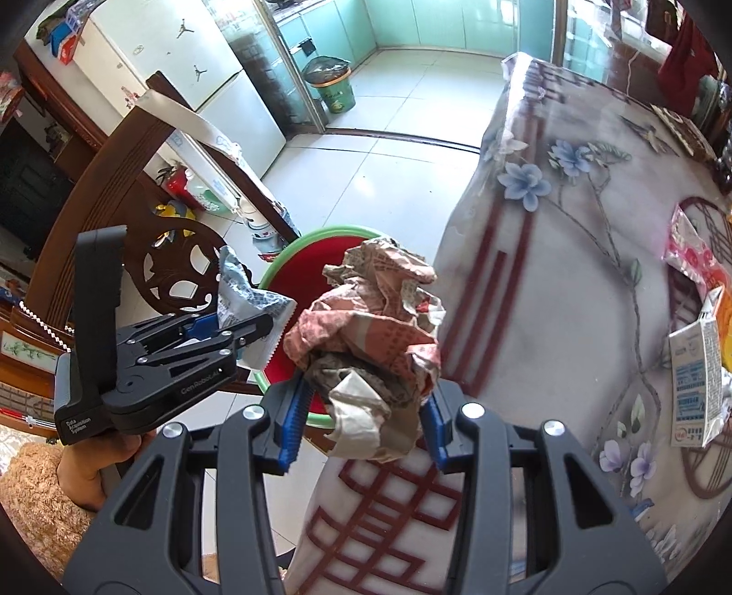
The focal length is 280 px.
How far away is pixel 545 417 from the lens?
0.543 ft

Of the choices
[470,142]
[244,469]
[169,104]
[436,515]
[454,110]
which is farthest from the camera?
[454,110]

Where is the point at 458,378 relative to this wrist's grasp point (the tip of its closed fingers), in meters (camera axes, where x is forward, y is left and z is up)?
(0.067, -0.070, -0.032)

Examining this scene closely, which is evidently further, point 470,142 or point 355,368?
point 470,142

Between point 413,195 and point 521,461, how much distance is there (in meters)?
1.23

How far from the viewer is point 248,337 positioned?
0.19 meters

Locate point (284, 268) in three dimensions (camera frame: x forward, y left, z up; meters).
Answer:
(0.384, 0.112, 0.026)

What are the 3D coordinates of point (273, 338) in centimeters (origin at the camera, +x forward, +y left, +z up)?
(22.5, 7.6, -4.2)

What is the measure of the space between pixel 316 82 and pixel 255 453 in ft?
6.11

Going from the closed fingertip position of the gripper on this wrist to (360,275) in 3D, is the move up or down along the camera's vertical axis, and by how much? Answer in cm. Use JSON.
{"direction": "up", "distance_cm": 4.1}

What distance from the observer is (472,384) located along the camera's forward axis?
0.629ft

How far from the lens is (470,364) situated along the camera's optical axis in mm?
198

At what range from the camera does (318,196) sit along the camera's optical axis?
1.33 metres

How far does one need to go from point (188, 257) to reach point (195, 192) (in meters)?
1.28

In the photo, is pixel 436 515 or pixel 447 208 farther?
pixel 447 208

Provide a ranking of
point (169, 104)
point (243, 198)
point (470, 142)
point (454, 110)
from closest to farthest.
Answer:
1. point (169, 104)
2. point (243, 198)
3. point (470, 142)
4. point (454, 110)

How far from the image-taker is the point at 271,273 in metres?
0.38

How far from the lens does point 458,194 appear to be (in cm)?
112.9

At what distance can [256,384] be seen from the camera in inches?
22.40

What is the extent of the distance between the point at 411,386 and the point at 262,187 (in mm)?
484

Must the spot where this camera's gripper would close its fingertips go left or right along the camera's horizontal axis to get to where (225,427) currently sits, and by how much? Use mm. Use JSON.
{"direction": "left", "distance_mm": 42}

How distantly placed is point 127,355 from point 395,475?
0.21m

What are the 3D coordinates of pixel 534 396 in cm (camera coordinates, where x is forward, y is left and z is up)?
(17.5, -12.9, -8.3)

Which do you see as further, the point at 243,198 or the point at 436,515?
the point at 243,198

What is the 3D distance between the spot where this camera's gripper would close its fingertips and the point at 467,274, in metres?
0.14

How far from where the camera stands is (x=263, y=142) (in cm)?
141.9

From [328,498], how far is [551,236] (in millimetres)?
304
